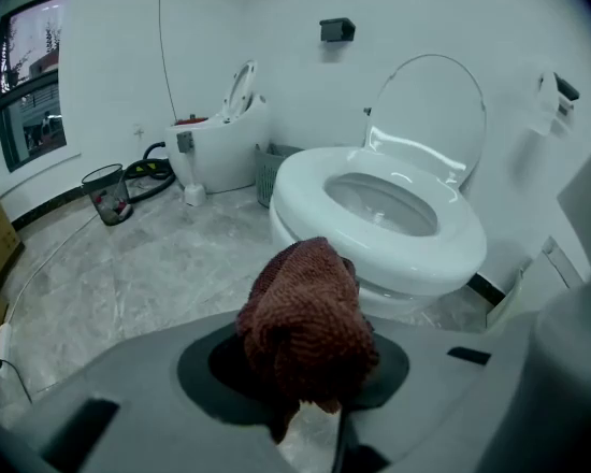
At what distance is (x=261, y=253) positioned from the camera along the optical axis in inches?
24.87

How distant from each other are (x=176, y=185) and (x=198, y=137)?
0.500 metres

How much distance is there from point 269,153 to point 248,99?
0.345 metres

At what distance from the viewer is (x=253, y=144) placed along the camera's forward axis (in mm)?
830

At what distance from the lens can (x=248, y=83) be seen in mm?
672

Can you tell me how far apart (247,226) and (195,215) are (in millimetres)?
298

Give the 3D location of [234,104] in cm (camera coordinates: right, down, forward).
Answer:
(-37.5, -81.8, 78.6)

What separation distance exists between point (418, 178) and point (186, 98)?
1707 mm

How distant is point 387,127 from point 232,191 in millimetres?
895

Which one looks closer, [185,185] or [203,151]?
[203,151]

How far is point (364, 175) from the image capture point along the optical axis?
0.371m

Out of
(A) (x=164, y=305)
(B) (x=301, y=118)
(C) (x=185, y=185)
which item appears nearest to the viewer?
(A) (x=164, y=305)

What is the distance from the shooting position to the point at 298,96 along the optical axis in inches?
34.47

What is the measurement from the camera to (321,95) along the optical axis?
785mm

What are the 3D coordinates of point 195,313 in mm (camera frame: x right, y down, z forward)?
(-295, 231, 408)

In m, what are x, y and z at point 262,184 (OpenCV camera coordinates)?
(-0.173, -0.275, 0.813)

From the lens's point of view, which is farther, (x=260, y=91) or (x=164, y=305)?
(x=260, y=91)

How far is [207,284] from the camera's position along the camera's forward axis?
488 millimetres

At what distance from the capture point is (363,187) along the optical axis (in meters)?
0.396

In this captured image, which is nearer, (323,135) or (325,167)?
(325,167)

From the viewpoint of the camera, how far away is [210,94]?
1023 millimetres

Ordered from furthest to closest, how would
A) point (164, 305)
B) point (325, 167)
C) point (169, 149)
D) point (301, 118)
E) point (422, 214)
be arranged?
point (301, 118) → point (169, 149) → point (164, 305) → point (422, 214) → point (325, 167)

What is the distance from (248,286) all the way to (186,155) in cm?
71.5
